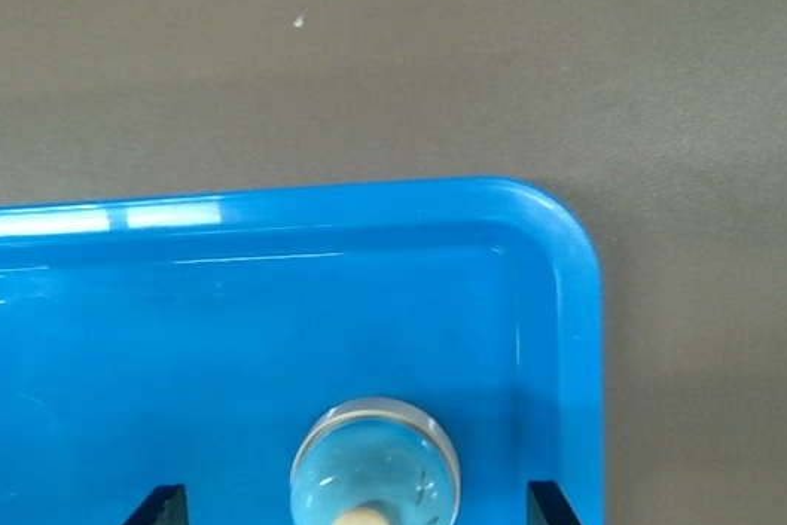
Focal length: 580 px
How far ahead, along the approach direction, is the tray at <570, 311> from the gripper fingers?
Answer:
2.4 centimetres
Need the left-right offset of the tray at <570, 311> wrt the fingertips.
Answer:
Right: 6.7 centimetres
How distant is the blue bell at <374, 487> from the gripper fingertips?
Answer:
2.7 centimetres
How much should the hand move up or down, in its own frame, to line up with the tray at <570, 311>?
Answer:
Up: 4.8 centimetres
